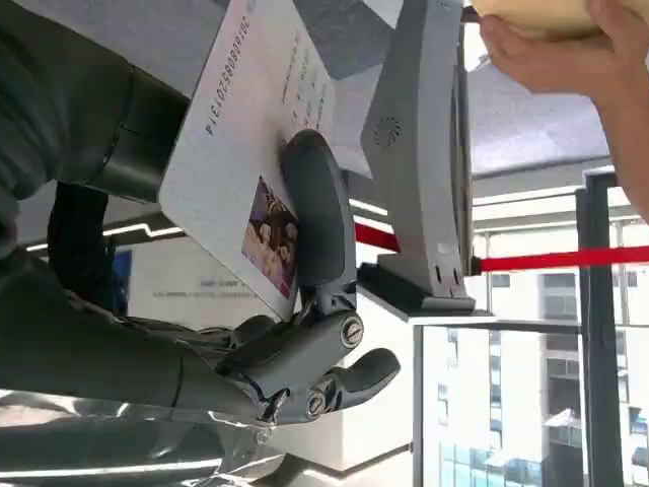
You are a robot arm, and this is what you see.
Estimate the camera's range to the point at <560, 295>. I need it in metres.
3.44 m
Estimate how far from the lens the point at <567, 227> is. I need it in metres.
3.56 m
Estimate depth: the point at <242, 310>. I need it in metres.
3.92 m
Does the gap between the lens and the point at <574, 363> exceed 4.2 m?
no
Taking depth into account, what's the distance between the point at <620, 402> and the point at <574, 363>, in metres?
0.44 m
